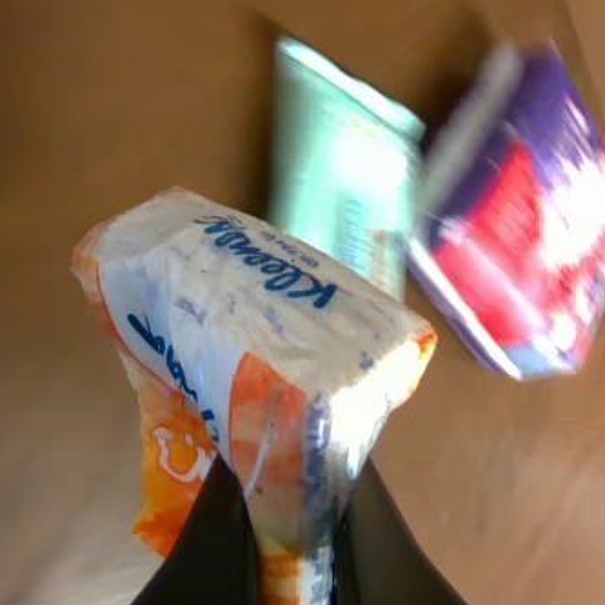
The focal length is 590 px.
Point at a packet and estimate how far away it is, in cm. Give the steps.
Pixel: (529, 217)
Edges: (470, 348), (573, 86)
Span in pixels = sqrt((573 - 470)**2 + (348 - 86)**2) = 282 px
Physical span ~ 14.1 cm
Distance = focal length * physical span / span in pixels = 590 * 14.1 / 282 = 29.5 cm
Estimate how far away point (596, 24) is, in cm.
40.5
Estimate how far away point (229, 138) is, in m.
0.25
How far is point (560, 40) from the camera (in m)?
0.40
